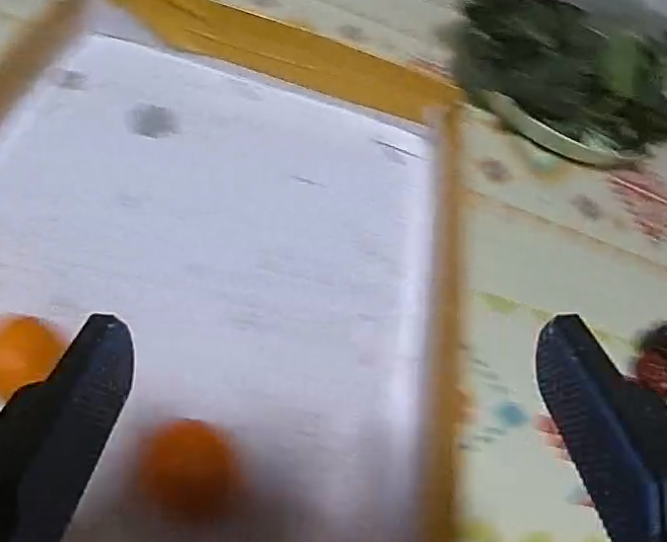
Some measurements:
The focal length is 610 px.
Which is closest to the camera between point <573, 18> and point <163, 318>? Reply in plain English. Of point <573, 18> and point <163, 318>, the lower depth value goes to point <163, 318>.
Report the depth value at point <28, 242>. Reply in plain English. From the lens, point <28, 242> is about 0.240 meters away.
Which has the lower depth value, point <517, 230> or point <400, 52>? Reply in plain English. In this photo, of point <517, 230> and point <400, 52>, the one closer to the camera is point <517, 230>.
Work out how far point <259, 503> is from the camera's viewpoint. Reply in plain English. The distance from the camera to point <259, 503> is 0.213 meters.
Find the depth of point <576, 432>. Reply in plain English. From the lens, point <576, 432> is about 0.095 meters away.
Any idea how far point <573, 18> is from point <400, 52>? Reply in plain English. Point <400, 52> lies at a distance from point <573, 18> of about 0.128 meters.
